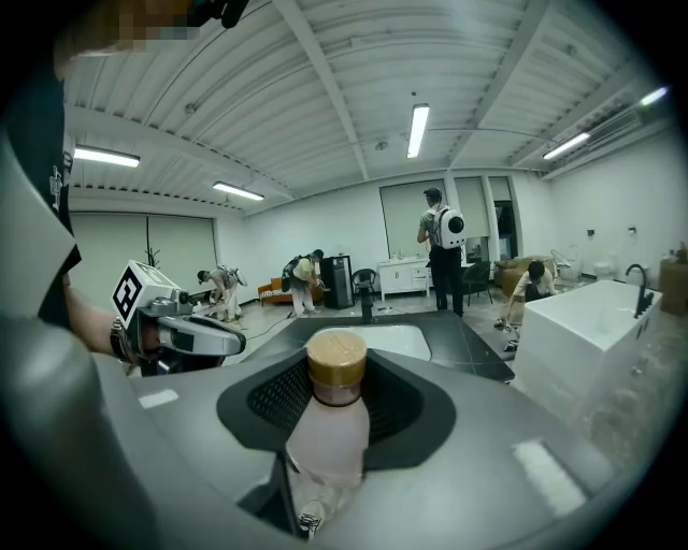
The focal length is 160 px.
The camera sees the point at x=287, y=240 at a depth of 164.2 in.
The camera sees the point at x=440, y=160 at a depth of 111.8 in.
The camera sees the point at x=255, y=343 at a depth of 80.7 in.
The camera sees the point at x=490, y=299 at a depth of 83.3 in.
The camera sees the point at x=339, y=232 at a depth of 151.6 in.
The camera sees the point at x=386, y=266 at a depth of 125.2 in.
